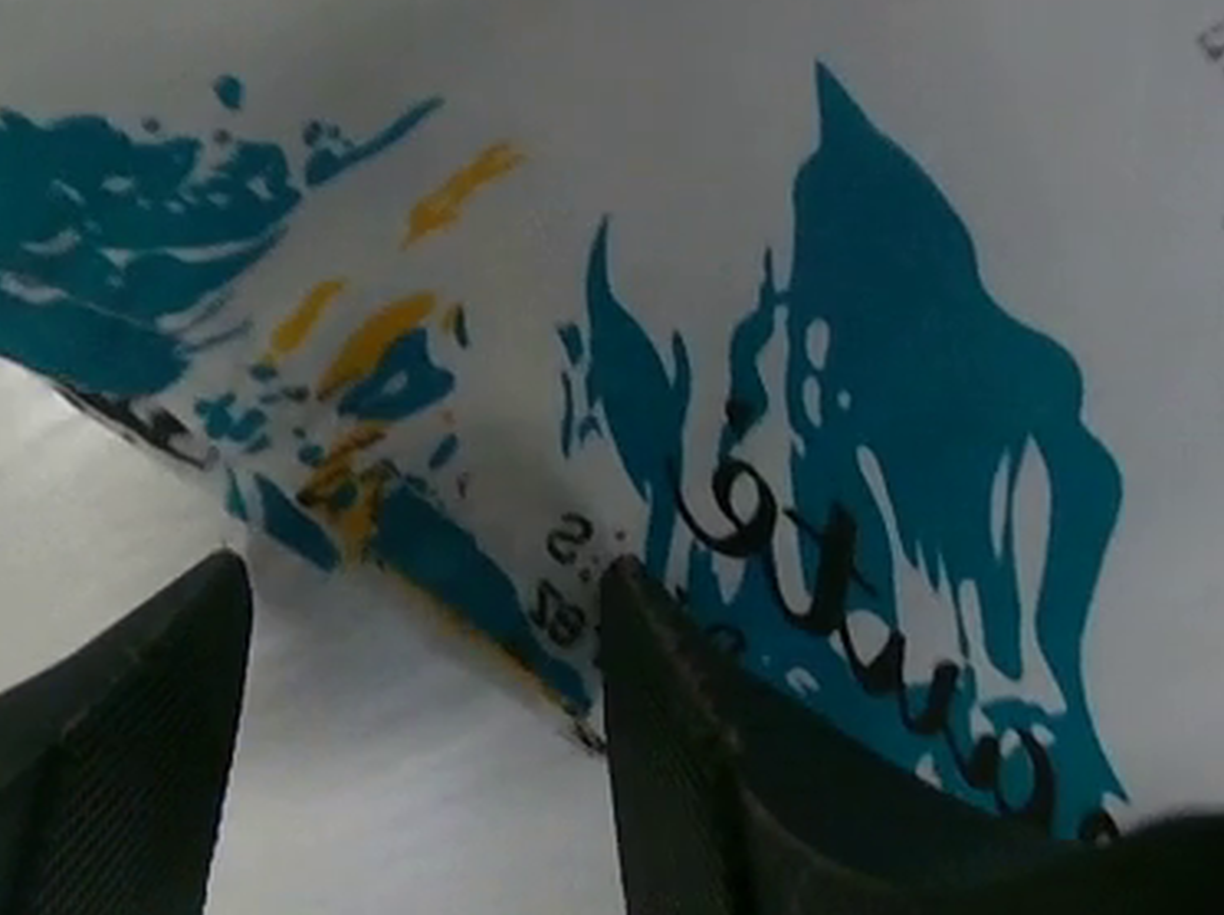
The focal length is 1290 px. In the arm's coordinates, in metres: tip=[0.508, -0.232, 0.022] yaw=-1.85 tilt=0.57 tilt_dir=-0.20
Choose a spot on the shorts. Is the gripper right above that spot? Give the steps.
Shorts: at (503, 585)
Going straight down, the gripper lands at: (417, 574)
Gap right in the picture ≈ 0.011 m
Gap up in the picture ≈ -0.001 m
Picture right, in the arm's axes = (cos(yaw), sin(yaw)) = (cos(-1.85), sin(-1.85)) = (-0.276, -0.961)
Picture up, in the arm's axes = (-sin(yaw), cos(yaw)) = (0.961, -0.276)
Move = gap right * picture right + gap up * picture up = 0.011 * (-0.276, -0.961) + (-0.001) * (0.961, -0.276) = (-0.004, -0.010) m
Target = tip + move = (0.508, -0.232) + (-0.004, -0.010) = (0.504, -0.242) m
Length of the move = sqrt((-0.004)^2 + (-0.010)^2) = 0.011 m
Lined up (within 0.02 m)? 0.011 < 0.02, so yes
